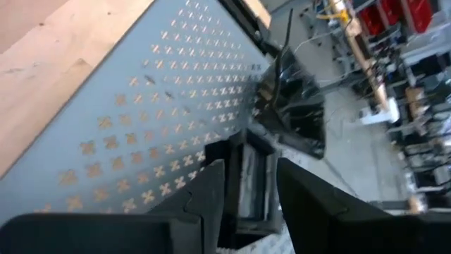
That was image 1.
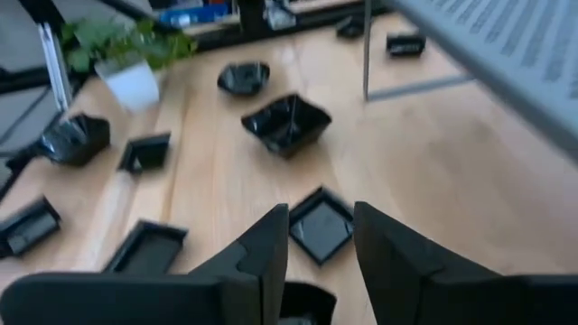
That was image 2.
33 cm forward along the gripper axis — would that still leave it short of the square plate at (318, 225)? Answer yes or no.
no
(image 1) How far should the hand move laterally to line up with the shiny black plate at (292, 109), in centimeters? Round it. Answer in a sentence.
The left/right displacement of the shiny black plate at (292, 109) relative to the tool tip is 6 cm right.
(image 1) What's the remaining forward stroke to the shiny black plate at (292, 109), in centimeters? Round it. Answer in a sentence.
Only counting the approach direction, the shiny black plate at (292, 109) is forward of the fingertip plane by 14 cm.
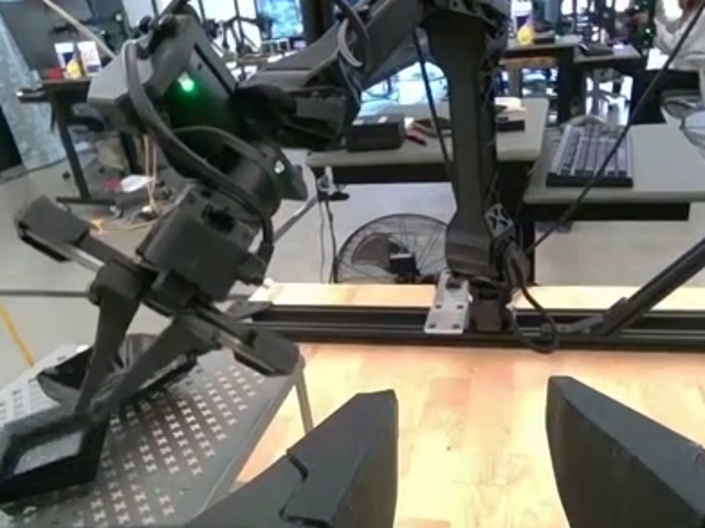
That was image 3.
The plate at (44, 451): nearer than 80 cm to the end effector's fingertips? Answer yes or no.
yes
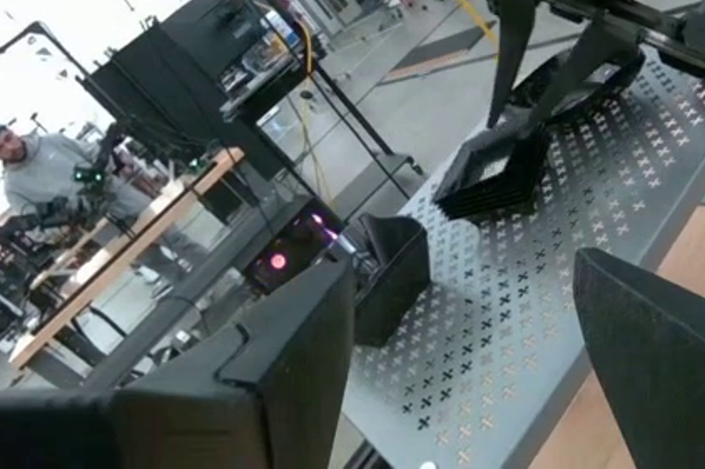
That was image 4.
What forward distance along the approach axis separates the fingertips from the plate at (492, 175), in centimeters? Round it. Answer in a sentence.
Along where the gripper points, the separation between its tips and the plate at (492, 175) is 22 cm.
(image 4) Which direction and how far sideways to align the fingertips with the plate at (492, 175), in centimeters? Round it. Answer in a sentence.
Compared with the fingertips, the plate at (492, 175) sits off to the side by 4 cm right.
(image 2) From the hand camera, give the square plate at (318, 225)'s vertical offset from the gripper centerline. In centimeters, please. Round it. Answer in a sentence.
To bring the jaws onto the square plate at (318, 225) vertically in the wrist view, the gripper should travel 10 cm down.
